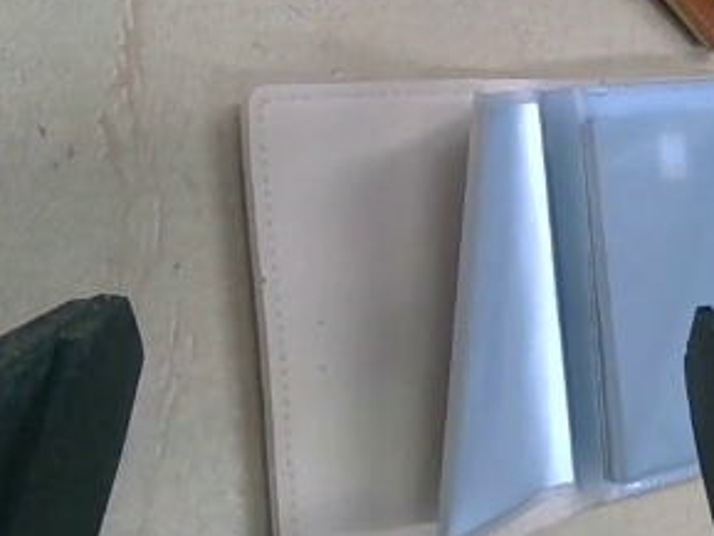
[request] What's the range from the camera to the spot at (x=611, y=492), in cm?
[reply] That's 25.1 centimetres.
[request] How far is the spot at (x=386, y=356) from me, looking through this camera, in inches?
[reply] That's 9.4 inches.
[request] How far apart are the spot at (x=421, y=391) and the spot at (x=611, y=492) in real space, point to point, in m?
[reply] The distance is about 0.052 metres.
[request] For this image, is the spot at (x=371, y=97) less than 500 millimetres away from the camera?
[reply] yes
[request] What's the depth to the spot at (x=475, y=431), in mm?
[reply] Around 233 millimetres.
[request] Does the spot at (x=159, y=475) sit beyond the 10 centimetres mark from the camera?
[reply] yes
